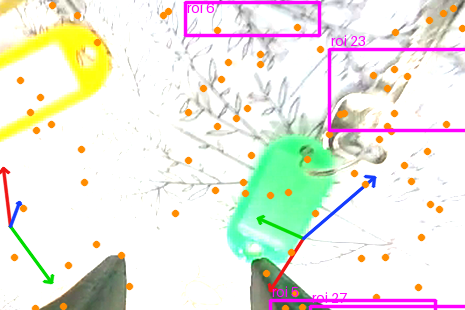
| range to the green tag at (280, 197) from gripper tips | 3 cm |
